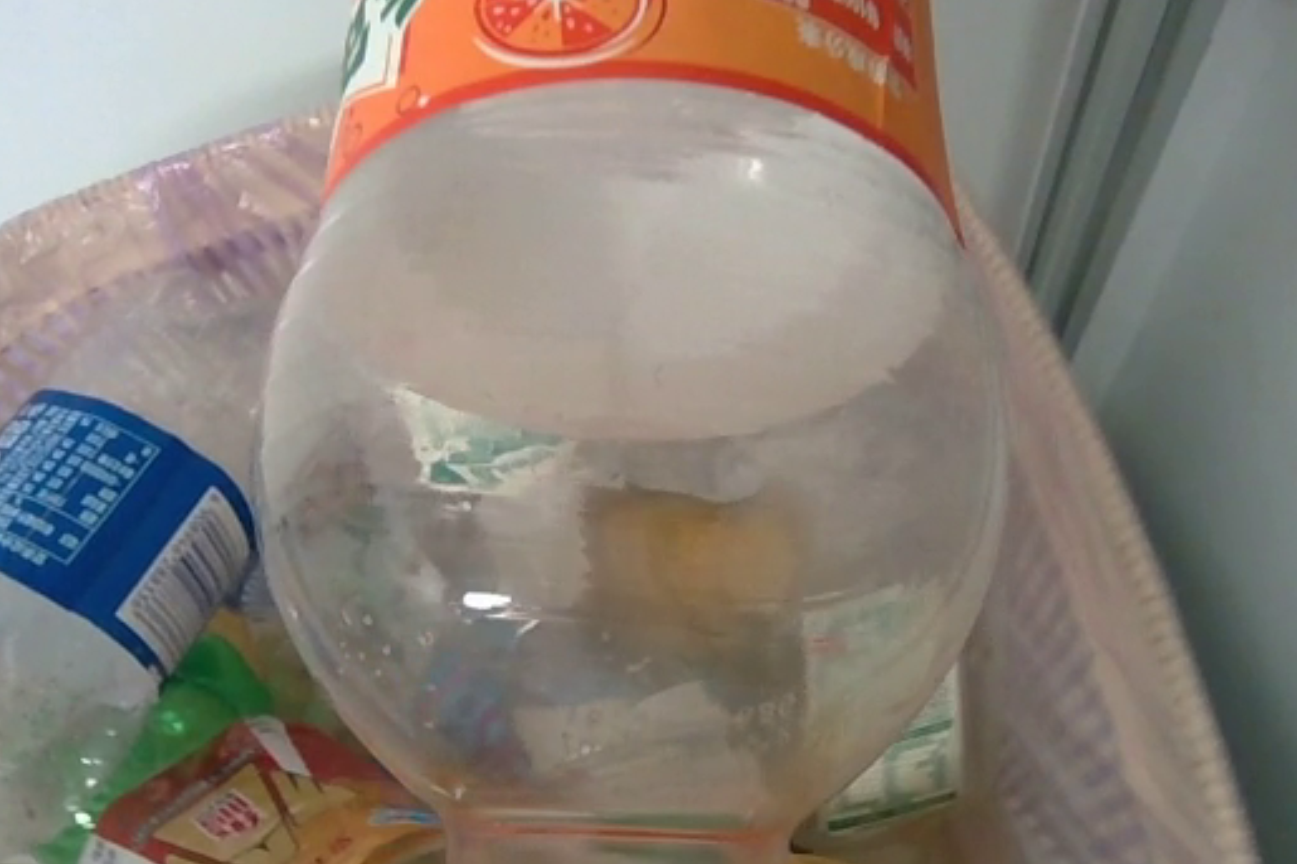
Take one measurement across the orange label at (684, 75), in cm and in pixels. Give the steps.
Actual size: about 6.1 cm
Edges: (346, 61), (935, 87)
Size in pixels = sqrt((935 - 346)^2 + (87 - 61)^2) = 590 px
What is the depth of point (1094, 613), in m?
0.151
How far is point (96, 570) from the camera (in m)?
0.188
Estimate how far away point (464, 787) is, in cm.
7.8
